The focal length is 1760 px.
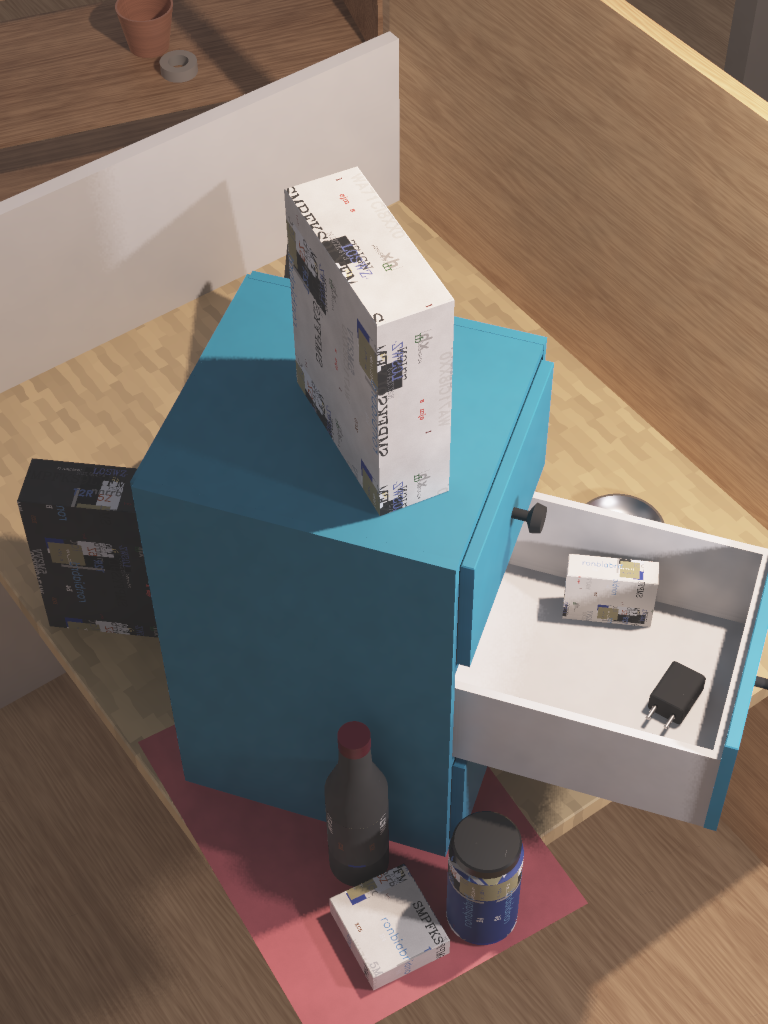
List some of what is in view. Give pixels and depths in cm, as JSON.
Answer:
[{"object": "box", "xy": [610, 590], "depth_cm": 170.5}, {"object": "charger", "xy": [676, 693], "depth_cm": 166.1}]

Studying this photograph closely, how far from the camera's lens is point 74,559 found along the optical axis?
1852 millimetres

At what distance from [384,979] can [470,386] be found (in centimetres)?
57.3

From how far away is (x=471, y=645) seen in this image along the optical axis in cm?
150.8

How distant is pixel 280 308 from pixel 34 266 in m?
0.587

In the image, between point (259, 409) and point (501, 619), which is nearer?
point (259, 409)

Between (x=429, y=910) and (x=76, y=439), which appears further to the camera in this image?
(x=76, y=439)

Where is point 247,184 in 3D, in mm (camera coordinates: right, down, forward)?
(-171, -410, 2211)

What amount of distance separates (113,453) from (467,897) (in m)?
0.760

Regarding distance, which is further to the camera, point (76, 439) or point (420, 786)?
point (76, 439)

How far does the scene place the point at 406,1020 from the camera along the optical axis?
7.510ft

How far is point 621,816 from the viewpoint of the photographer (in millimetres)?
2478

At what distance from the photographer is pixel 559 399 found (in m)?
2.168

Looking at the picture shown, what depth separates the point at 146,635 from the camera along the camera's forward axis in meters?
1.943

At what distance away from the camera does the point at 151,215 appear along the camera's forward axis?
2145mm

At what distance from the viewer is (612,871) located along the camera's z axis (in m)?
2.423

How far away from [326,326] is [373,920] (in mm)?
616

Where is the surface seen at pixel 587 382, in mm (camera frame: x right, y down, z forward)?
(252, -160, 2186)
